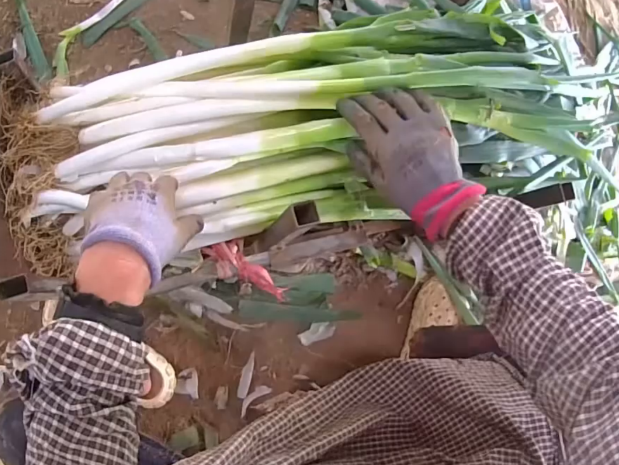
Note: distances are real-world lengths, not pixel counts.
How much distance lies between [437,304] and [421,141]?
487mm

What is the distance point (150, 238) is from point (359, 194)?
30.9cm

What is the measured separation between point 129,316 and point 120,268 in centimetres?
3.3

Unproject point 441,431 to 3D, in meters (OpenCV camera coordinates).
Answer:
(0.178, 0.263, 0.515)

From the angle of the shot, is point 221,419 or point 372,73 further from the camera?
point 221,419

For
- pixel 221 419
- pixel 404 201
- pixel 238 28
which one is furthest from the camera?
pixel 221 419

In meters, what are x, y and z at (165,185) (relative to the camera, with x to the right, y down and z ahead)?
(-0.122, -0.043, 0.355)

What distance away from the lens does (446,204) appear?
0.40 meters

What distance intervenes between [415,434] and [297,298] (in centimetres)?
34.4

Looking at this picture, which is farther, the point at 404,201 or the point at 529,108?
the point at 529,108

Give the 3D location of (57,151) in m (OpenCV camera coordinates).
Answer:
(-0.291, -0.104, 0.436)

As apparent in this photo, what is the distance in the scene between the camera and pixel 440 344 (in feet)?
2.40

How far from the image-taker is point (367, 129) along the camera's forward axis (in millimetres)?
422

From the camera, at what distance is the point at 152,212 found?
0.31 m

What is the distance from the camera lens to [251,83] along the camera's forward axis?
45.9 centimetres

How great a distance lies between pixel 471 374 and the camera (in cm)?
52.0

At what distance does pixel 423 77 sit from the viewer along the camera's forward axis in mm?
431

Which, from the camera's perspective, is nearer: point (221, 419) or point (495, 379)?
point (495, 379)

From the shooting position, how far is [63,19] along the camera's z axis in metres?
0.76

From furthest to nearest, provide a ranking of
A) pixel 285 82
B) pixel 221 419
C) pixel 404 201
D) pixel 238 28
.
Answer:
pixel 221 419 → pixel 238 28 → pixel 285 82 → pixel 404 201

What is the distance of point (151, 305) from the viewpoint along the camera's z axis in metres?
0.71

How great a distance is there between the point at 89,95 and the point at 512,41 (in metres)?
0.56

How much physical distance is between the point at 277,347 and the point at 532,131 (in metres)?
0.56
